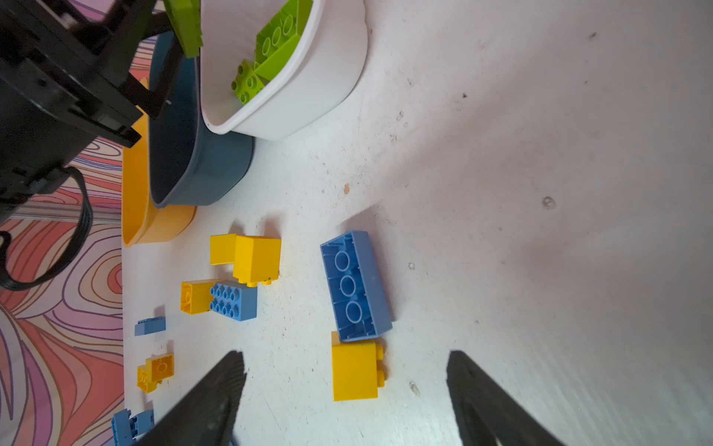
- does the blue lego seen at x=355, y=285 sit more than 0.046 metres away from the gripper's straight-ahead line? Write 1 for yes and 0 for no.
= 0
- If the robot picked up the blue lego seen at x=355, y=285 and carried it over to the short yellow lego seen at x=355, y=371, would it move up or down in the image?
= down
